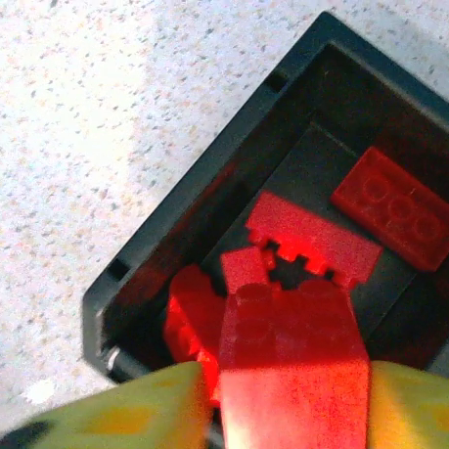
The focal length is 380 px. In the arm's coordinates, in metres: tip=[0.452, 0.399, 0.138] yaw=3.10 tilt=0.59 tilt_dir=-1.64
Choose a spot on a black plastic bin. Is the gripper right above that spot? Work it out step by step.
Black plastic bin: pixel (197, 181)
Spot straight below the gripper: (286, 380)
Error right in the image ≈ -0.031 m
Error up in the image ≈ 0.061 m
Image right, in the arm's axes = (cos(yaw), sin(yaw)) = (cos(3.10), sin(3.10)) = (-0.999, 0.042)
Image up, in the arm's axes = (-sin(yaw), cos(yaw)) = (-0.042, -0.999)
Move = error right · image right + error up · image up = -0.031 · (-0.999, 0.042) + 0.061 · (-0.042, -0.999) = (0.028, -0.062) m
New position = tip + move = (0.452, 0.399) + (0.028, -0.062) = (0.480, 0.337) m
Distance to move = √(0.028² + (-0.062)²) = 0.068 m
Lined up (within 0.02 m)? 0.068 ≥ 0.02, so no
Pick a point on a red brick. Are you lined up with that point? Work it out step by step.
Red brick: pixel (294, 421)
Spot straight below the gripper: (286, 380)
Error right in the image ≈ 0.001 m
Error up in the image ≈ -0.005 m
Image right, in the arm's axes = (cos(yaw), sin(yaw)) = (cos(3.10), sin(3.10)) = (-0.999, 0.042)
Image up, in the arm's axes = (-sin(yaw), cos(yaw)) = (-0.042, -0.999)
Move = error right · image right + error up · image up = 0.001 · (-0.999, 0.042) + (-0.005) · (-0.042, -0.999) = (-0.001, 0.005) m
New position = tip + move = (0.452, 0.399) + (-0.001, 0.005) = (0.451, 0.404) m
Distance to move = √((-0.001)² + 0.005²) = 0.005 m
Lined up (within 0.02 m)? 0.005 < 0.02, so yes
